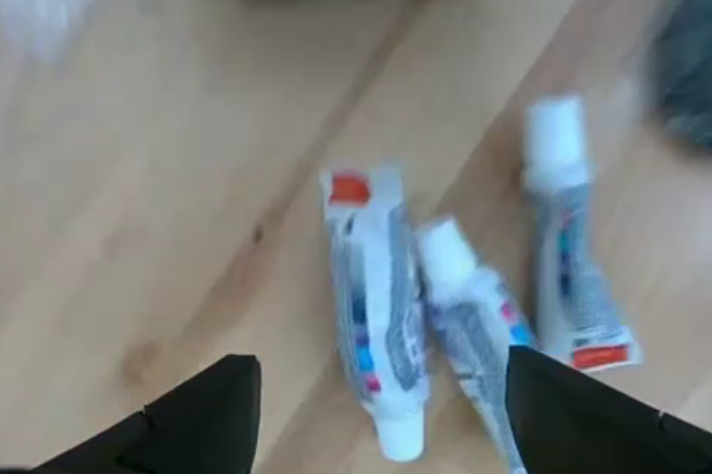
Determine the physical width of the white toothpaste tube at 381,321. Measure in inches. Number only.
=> 1.1
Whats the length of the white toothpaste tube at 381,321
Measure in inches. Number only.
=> 4.0
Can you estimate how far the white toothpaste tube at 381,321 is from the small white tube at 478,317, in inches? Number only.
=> 1.4
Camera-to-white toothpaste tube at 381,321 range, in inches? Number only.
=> 6.6
